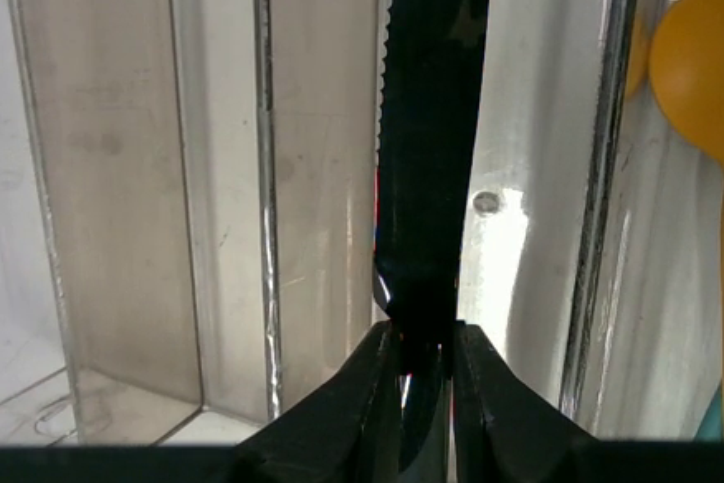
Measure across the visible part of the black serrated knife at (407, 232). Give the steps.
Real size ≈ 1.8 cm
Opposite edges: (376, 230), (462, 237)
Size in pixels = sqrt((462 - 376)^2 + (237 - 230)^2) = 86 px
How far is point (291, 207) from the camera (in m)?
0.230
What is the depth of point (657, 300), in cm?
19.0
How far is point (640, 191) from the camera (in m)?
0.183
